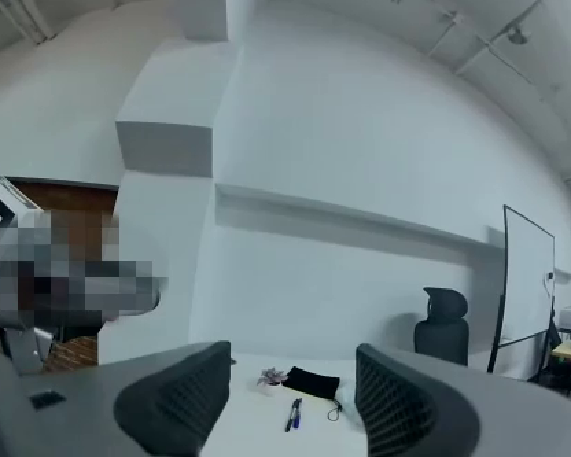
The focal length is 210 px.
> Tell me which of the spot at pixel column 472, row 110 and the spot at pixel column 262, row 73 sits nearer to the lens.
spot at pixel column 262, row 73
> Range to the spot at pixel column 203, row 158? (Unit: m) Digits only.
0.746
> Let me know the depth of the spot at pixel column 372, row 125. (Unit: m) Digits only.
1.006
